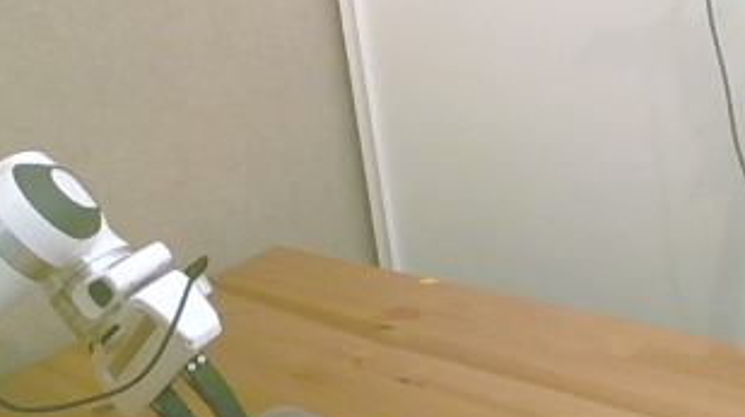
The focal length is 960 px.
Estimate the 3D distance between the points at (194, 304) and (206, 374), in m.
0.068
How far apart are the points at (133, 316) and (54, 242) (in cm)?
10.4
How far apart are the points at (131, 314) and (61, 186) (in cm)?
12.8
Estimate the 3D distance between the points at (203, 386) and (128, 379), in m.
0.105
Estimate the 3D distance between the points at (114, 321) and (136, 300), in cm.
6.1
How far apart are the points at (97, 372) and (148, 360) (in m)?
0.102
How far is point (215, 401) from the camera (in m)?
0.835
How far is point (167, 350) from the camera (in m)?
0.832
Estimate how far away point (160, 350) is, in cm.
84.0
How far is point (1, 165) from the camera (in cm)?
86.7
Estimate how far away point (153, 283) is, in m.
0.823
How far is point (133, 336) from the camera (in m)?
0.863
